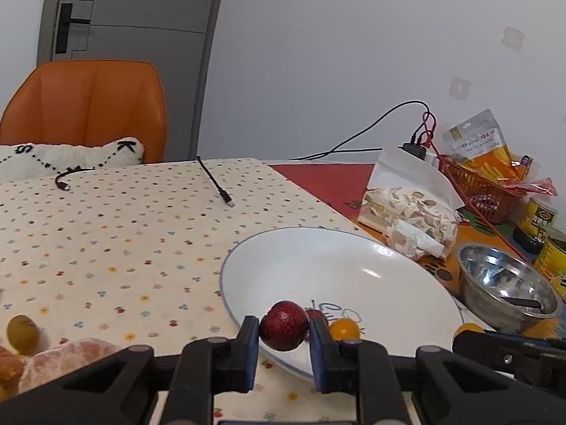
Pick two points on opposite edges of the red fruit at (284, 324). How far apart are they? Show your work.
True span ≈ 2.1 cm
Endpoints: (273, 348), (295, 303)
Span in pixels = sqrt((295 - 273)^2 + (348 - 303)^2) = 50 px
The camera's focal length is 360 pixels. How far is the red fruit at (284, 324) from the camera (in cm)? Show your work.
Distance from the camera = focal length * true span / span in pixels = 360 * 2.1 / 50 = 15.1 cm
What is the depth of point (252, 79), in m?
1.416
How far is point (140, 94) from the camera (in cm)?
79.5
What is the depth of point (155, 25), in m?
1.400
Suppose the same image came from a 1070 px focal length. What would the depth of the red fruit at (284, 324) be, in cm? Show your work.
Distance from the camera = focal length * true span / span in pixels = 1070 * 2.1 / 50 = 44.9 cm
